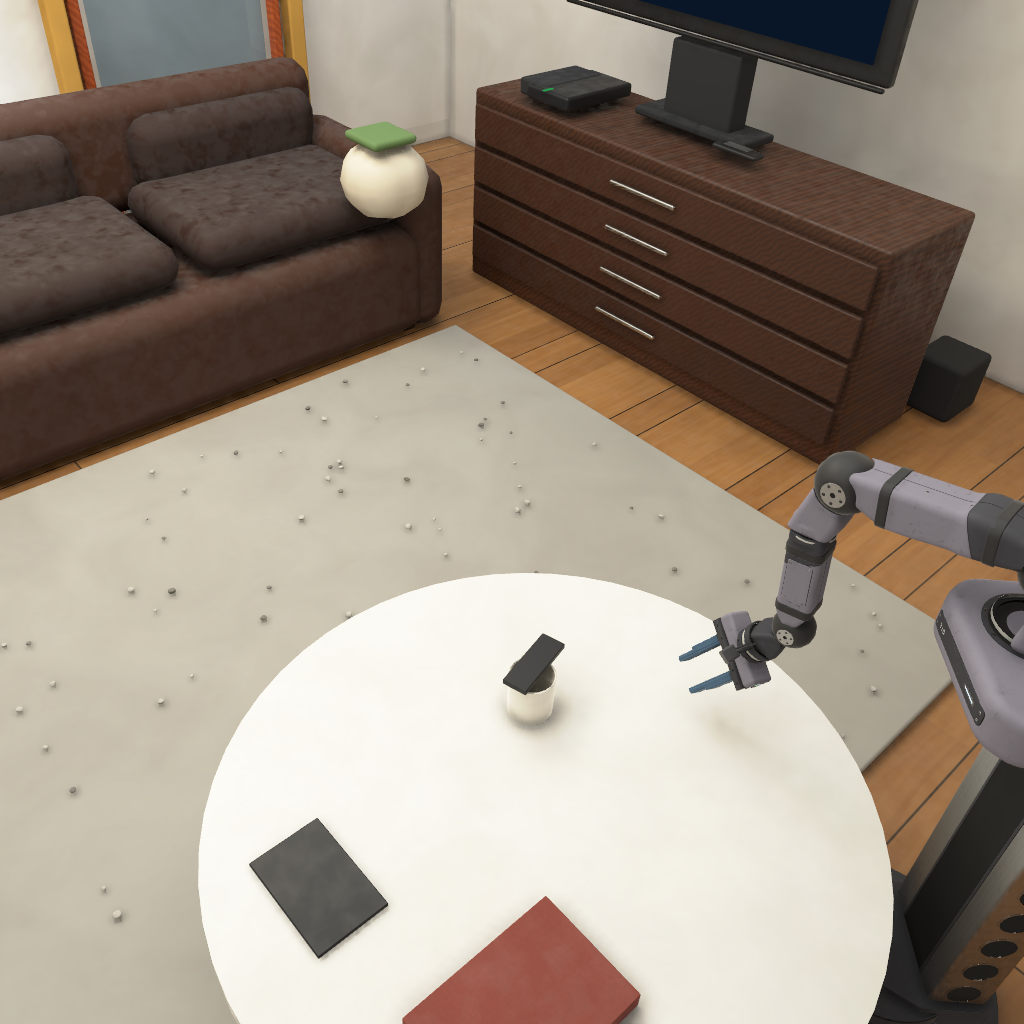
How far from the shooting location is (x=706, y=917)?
151.6cm

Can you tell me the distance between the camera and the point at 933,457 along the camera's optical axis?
3.328 m

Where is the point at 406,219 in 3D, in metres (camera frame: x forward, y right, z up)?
(3.544, -0.389, 1.080)

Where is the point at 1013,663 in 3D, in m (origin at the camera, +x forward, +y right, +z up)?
(1.231, 0.643, -0.194)

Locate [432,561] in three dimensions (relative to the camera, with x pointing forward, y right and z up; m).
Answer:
(2.768, -0.229, -0.143)

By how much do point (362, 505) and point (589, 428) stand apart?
861mm

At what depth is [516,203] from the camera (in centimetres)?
385.3

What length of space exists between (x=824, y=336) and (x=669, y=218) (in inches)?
27.04

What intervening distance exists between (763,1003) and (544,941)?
1.095ft

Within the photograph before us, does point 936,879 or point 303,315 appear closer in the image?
point 936,879

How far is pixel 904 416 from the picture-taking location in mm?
3519

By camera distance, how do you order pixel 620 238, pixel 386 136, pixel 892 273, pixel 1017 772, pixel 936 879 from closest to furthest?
1. pixel 1017 772
2. pixel 936 879
3. pixel 892 273
4. pixel 386 136
5. pixel 620 238

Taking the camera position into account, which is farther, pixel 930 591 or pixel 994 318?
pixel 994 318

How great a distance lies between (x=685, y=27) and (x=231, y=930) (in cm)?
309.1

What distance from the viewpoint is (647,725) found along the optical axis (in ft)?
5.905

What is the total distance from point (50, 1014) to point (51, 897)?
0.240 meters

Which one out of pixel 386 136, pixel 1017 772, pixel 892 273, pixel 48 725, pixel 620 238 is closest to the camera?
pixel 1017 772

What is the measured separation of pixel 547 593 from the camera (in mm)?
2057

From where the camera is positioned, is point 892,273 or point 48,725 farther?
point 892,273

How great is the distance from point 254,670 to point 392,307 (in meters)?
1.710

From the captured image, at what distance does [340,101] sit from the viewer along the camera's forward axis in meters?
4.973

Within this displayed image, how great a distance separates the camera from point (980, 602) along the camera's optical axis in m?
1.315

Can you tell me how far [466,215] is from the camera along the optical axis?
472.6 cm
